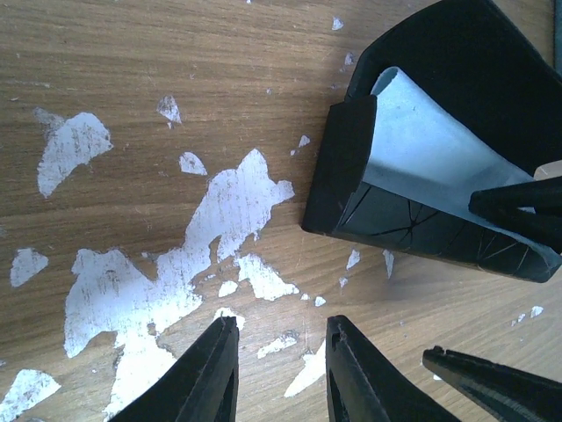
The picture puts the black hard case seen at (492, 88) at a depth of 0.136 m.
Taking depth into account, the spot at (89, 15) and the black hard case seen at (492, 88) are 0.146 m apart.
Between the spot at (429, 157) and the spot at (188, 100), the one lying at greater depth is the spot at (429, 157).
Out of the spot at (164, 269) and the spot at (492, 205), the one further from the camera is the spot at (492, 205).
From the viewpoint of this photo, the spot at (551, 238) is 0.171 m away.
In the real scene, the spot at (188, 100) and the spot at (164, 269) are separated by 0.058 m, point to point.
